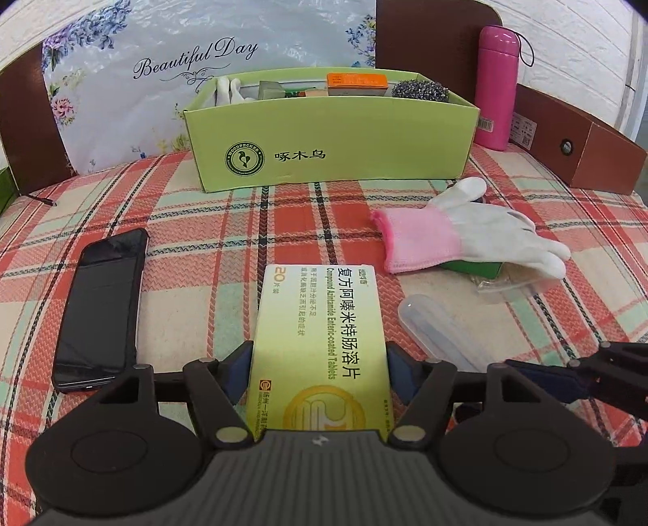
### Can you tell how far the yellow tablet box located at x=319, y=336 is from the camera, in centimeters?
14.1 centimeters

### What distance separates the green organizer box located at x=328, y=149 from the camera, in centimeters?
26.2 centimeters

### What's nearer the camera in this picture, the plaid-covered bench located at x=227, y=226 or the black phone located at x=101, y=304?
the black phone

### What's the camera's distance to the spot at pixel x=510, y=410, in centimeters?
5.9 centimeters

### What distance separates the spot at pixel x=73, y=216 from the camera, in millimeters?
262 millimeters

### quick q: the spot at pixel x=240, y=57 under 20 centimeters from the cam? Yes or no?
no

